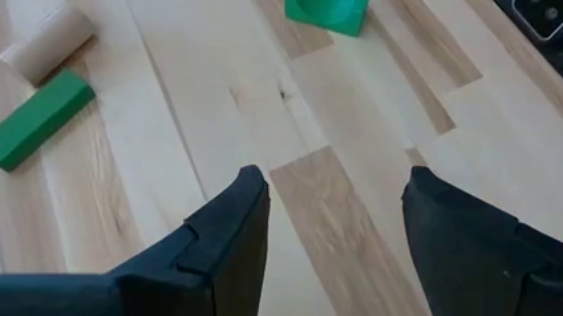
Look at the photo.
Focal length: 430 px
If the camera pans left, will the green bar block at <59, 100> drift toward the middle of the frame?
yes

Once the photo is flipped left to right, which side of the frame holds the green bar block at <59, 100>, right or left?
right

